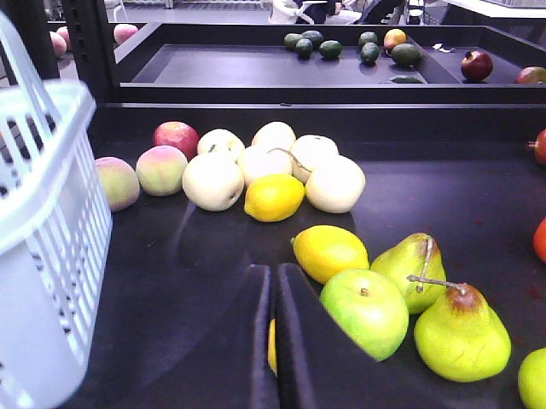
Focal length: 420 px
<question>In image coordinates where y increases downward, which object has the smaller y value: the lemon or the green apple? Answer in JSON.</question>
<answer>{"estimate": "the lemon"}</answer>
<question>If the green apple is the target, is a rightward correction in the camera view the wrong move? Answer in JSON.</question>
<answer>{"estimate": "no"}</answer>
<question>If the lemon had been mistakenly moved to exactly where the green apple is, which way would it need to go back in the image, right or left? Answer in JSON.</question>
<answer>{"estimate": "left"}</answer>
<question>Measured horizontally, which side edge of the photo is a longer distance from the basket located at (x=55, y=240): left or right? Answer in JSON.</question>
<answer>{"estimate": "right"}</answer>
